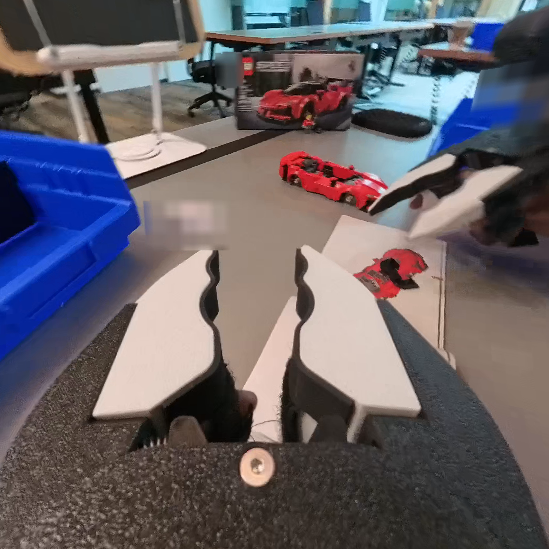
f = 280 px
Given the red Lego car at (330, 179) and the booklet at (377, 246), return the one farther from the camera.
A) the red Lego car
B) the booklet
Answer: A)
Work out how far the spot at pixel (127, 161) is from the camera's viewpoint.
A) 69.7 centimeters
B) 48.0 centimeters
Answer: B)
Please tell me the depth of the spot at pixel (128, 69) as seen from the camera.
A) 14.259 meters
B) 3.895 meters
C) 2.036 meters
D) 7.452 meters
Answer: B)
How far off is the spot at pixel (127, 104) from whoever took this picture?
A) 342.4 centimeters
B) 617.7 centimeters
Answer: A)
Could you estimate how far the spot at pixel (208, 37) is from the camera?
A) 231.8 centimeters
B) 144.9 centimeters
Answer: A)
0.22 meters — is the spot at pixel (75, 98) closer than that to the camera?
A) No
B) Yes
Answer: A)
